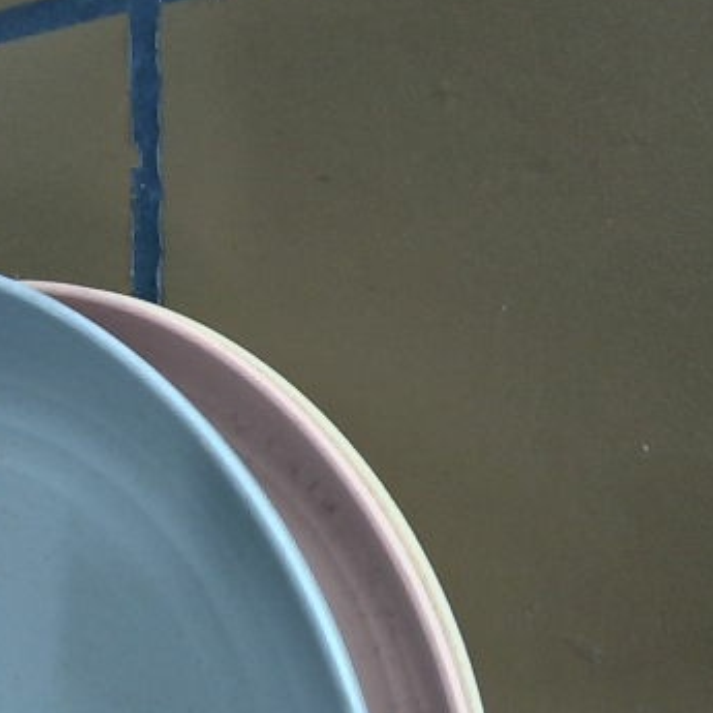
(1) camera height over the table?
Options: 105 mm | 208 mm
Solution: 208 mm
